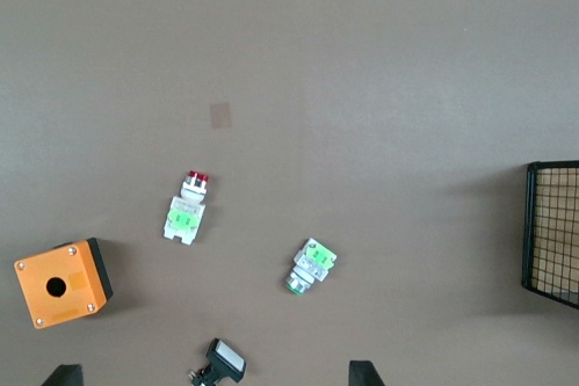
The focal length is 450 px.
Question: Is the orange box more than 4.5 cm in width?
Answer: Yep.

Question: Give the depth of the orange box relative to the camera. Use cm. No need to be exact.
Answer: 47 cm.

